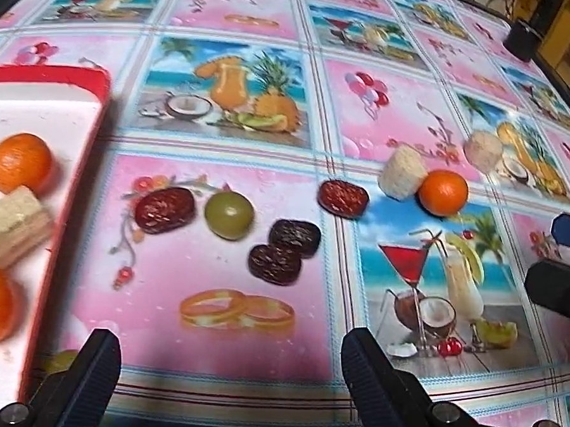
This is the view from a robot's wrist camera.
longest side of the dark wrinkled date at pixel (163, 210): 3.2 cm
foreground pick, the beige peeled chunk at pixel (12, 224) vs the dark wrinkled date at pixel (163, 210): the beige peeled chunk
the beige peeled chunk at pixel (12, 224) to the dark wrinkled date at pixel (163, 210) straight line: 7.5 cm
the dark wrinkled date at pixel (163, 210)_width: 2.1 cm
